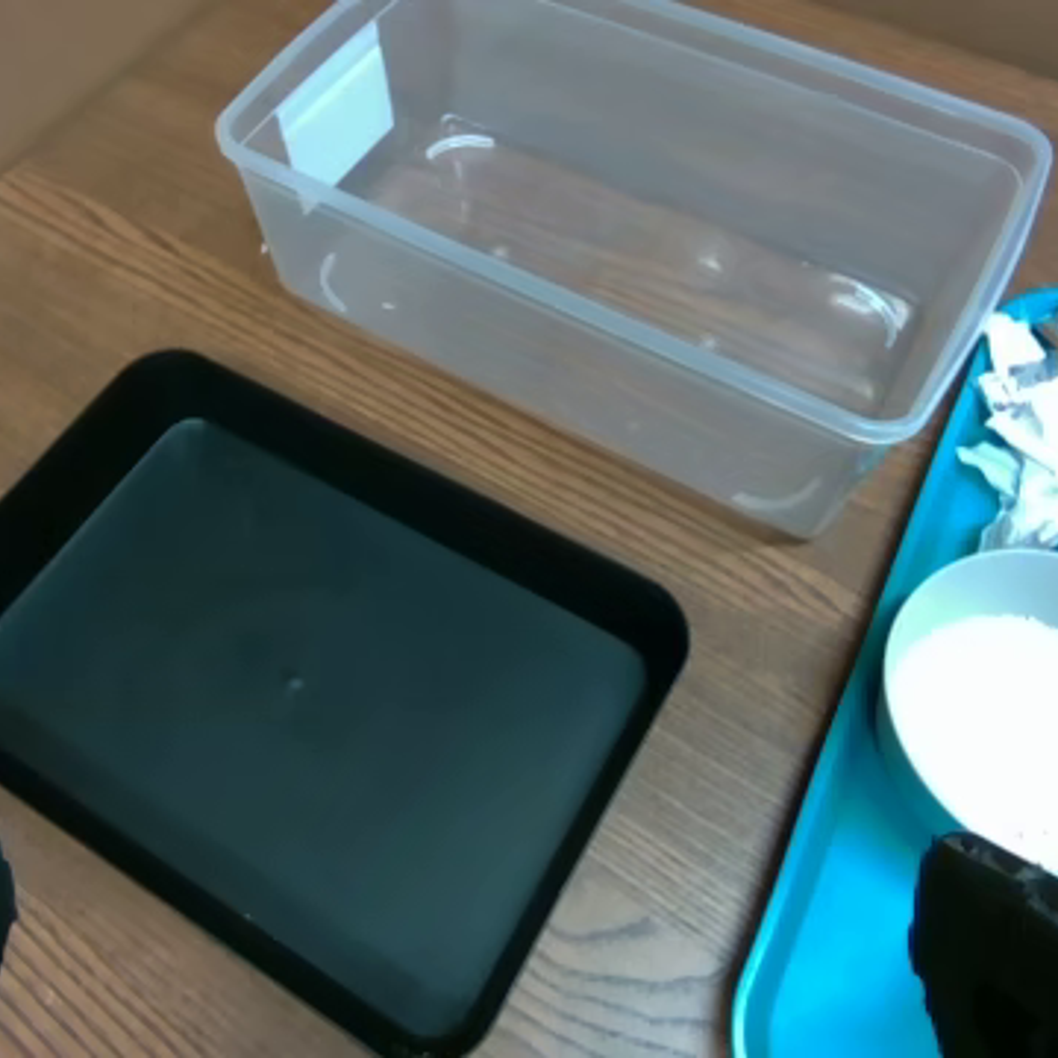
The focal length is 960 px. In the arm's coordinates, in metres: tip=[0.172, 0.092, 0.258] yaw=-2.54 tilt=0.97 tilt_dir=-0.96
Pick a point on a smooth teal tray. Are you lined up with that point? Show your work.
Smooth teal tray: pixel (830, 994)
Where the gripper would land if lowered vertically: (469, 1013)
Error right in the image ~ 0.125 m
Error up in the image ~ 0.007 m
Image right, in the arm's axes = (cos(yaw), sin(yaw)) = (cos(-2.54), sin(-2.54)) = (-0.824, -0.566)
Image up, in the arm's axes = (-sin(yaw), cos(yaw)) = (0.566, -0.824)
Move = error right * image right + error up * image up = 0.125 * (-0.824, -0.566) + 0.007 * (0.566, -0.824) = (-0.099, -0.077) m
Goal = tip + move = (0.172, 0.092) + (-0.099, -0.077) = (0.073, 0.015) m
Length of the move = sqrt((-0.099)**2 + (-0.077)**2) = 0.125 m
Lined up (within 0.02 m)? 0.125 >= 0.02, so no
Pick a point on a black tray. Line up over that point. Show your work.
Black tray: pixel (307, 677)
Where the gripper would land if lowered vertically: (469, 1013)
Error right in the image ~ -0.067 m
Error up in the image ~ 0.124 m
Image right, in the arm's axes = (cos(yaw), sin(yaw)) = (cos(-2.54), sin(-2.54)) = (-0.824, -0.566)
Image up, in the arm's axes = (-sin(yaw), cos(yaw)) = (0.566, -0.824)
Move = error right * image right + error up * image up = -0.067 * (-0.824, -0.566) + 0.124 * (0.566, -0.824) = (0.125, -0.064) m
Goal = tip + move = (0.172, 0.092) + (0.125, -0.064) = (0.297, 0.028) m
Length of the move = sqrt(0.125**2 + (-0.064)**2) = 0.140 m
Lined up before moving (within 0.02 m)? 0.140 >= 0.02, so no
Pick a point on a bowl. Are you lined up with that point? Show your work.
Bowl: pixel (1044, 586)
Where the gripper would land if lowered vertically: (469, 1013)
Error right in the image ~ 0.218 m
Error up in the image ~ 0.145 m
Image right, in the arm's axes = (cos(yaw), sin(yaw)) = (cos(-2.54), sin(-2.54)) = (-0.824, -0.566)
Image up, in the arm's axes = (-sin(yaw), cos(yaw)) = (0.566, -0.824)
Move = error right * image right + error up * image up = 0.218 * (-0.824, -0.566) + 0.145 * (0.566, -0.824) = (-0.098, -0.243) m
Goal = tip + move = (0.172, 0.092) + (-0.098, -0.243) = (0.074, -0.151) m
Length of the move = sqrt((-0.098)**2 + (-0.243)**2) = 0.262 m
Lined up (within 0.02 m)? 0.262 >= 0.02, so no
